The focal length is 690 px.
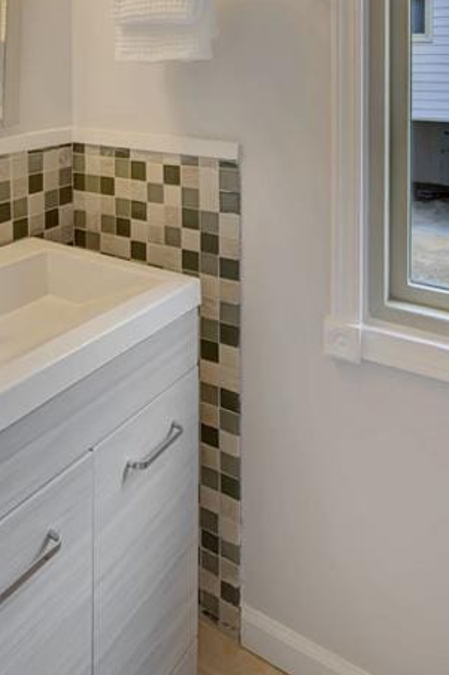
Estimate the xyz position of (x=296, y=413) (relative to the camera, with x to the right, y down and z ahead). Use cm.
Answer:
(16, 17, 166)

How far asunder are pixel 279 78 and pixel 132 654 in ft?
4.01

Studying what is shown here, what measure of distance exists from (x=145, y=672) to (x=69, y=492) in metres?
0.55

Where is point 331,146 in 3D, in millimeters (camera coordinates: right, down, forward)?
(221, -396, 1419)

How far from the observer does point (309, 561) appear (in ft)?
5.69

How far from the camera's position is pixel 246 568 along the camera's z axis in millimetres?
1849

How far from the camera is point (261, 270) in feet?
5.32

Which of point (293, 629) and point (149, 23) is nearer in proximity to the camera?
point (149, 23)

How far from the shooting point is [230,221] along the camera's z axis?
5.34 ft

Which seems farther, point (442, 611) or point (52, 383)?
point (442, 611)

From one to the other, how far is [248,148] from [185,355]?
50cm

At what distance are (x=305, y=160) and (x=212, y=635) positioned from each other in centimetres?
127

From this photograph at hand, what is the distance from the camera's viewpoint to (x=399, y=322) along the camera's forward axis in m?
1.48

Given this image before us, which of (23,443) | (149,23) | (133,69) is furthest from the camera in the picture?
(133,69)

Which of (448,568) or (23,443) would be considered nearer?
(23,443)

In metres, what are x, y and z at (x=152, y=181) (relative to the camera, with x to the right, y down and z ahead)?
(-0.18, -0.40, 1.72)

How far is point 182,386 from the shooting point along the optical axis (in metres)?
1.46

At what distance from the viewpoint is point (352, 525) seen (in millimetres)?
1644

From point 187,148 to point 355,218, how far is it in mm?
463

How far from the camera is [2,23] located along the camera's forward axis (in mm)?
1536

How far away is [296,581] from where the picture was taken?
1.77 m

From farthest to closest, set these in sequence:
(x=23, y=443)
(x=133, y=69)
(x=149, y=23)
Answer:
1. (x=133, y=69)
2. (x=149, y=23)
3. (x=23, y=443)

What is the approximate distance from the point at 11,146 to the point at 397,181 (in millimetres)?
928
